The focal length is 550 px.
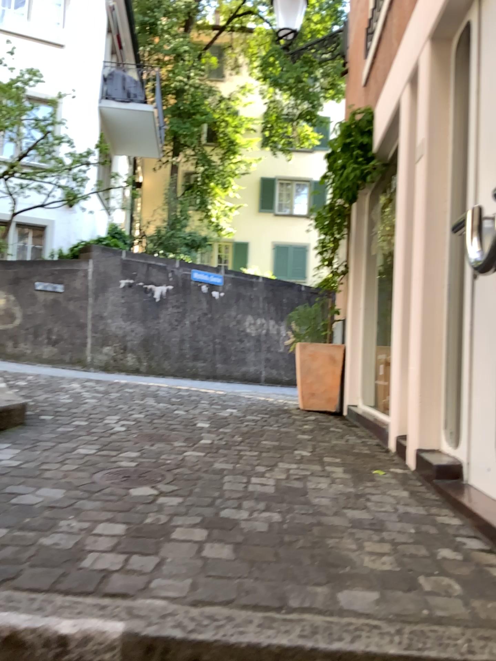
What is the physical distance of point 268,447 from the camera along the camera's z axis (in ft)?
9.27

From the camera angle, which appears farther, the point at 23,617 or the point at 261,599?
the point at 261,599

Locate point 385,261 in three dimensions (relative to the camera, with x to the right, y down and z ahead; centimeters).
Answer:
(122, -61, 491)

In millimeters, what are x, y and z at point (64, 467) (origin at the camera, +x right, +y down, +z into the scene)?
(-732, 551, 2166)

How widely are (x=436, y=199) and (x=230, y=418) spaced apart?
194 centimetres

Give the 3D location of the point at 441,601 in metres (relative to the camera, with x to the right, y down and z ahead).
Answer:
(0.42, 0.60, 1.19)

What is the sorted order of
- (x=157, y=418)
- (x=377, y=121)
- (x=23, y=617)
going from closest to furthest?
(x=23, y=617) → (x=157, y=418) → (x=377, y=121)

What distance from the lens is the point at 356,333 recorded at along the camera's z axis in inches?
195

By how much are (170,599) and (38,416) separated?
7.75 ft

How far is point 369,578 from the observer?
129 centimetres

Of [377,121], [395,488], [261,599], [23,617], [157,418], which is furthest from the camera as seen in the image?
[377,121]

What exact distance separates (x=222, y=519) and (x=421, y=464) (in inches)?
44.2

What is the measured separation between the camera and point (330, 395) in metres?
4.98

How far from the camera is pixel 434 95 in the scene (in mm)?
2562

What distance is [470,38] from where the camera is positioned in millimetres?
2229

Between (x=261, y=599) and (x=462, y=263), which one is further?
(x=462, y=263)

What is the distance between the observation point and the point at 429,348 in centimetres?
256

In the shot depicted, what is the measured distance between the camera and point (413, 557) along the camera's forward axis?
142cm

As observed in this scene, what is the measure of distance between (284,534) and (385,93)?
119 inches

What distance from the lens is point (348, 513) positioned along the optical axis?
1772 millimetres

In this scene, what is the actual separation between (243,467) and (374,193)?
3.21 meters

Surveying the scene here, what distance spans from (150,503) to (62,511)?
0.89 feet

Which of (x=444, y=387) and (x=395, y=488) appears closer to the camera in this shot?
(x=395, y=488)
